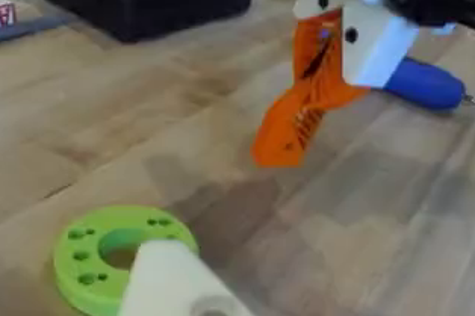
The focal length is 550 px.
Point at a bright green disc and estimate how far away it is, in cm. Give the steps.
Location: (99, 241)
Endpoints: (63, 295), (165, 212)
Span in pixels = sqrt((165 - 63)^2 + (295 - 212)^2) = 132 px
Real span: about 8.6 cm
Distance = focal length * real span / span in pixels = 550 * 8.6 / 132 = 35.8 cm
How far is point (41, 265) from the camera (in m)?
0.351
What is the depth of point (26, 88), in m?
0.511
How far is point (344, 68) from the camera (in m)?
0.357
